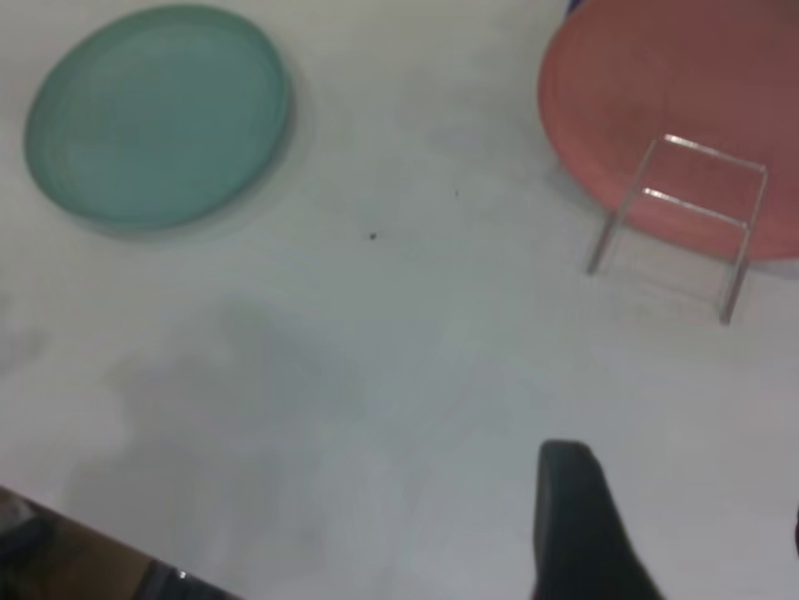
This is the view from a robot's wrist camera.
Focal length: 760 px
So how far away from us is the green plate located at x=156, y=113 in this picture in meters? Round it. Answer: 0.59m
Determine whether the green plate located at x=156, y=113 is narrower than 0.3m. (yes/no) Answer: Yes
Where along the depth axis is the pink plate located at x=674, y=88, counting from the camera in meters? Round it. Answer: 0.47m
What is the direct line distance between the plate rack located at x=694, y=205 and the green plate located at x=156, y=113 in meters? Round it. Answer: 0.39m
